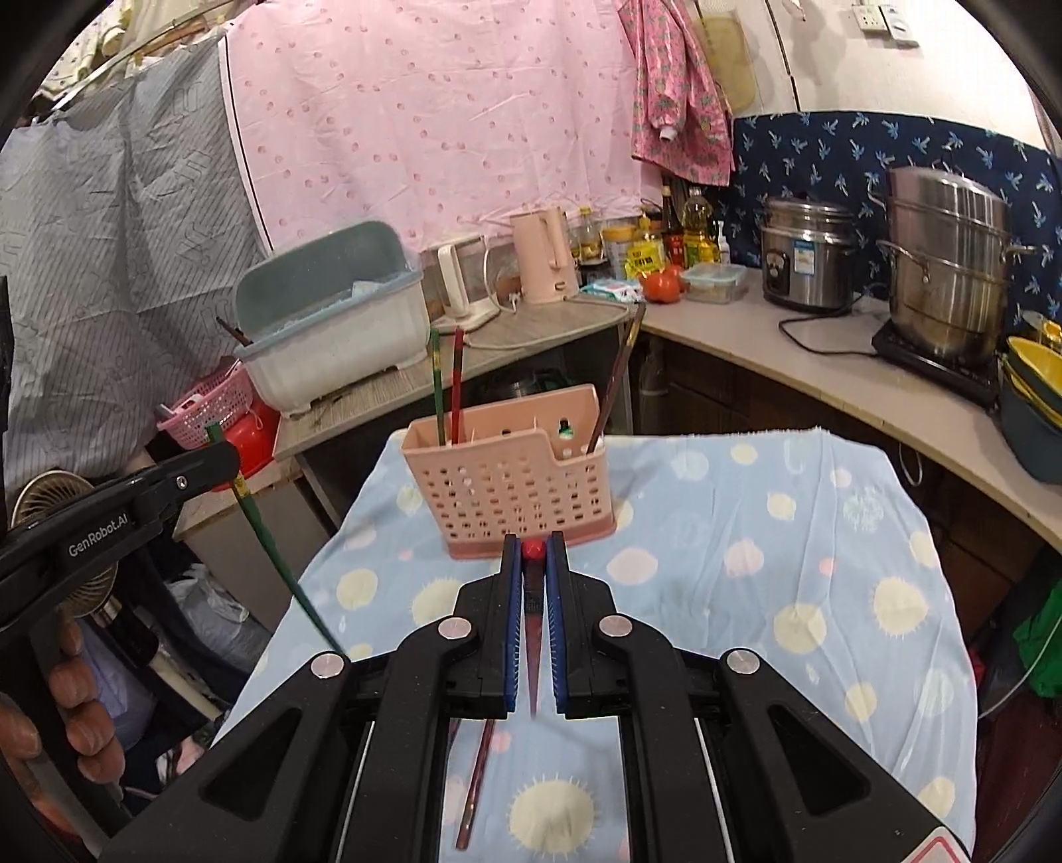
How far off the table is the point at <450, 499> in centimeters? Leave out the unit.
7.4
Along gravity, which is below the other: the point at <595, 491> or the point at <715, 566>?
point at <715, 566>
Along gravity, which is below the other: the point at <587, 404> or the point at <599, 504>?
point at <599, 504>
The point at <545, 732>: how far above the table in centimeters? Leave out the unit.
0.0
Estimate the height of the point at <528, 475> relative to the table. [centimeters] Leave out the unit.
9.1
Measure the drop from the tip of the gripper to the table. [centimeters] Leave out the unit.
22.0
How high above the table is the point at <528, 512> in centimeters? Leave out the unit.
4.7
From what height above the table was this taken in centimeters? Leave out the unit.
32.3
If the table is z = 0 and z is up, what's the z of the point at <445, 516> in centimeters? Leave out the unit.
5.0
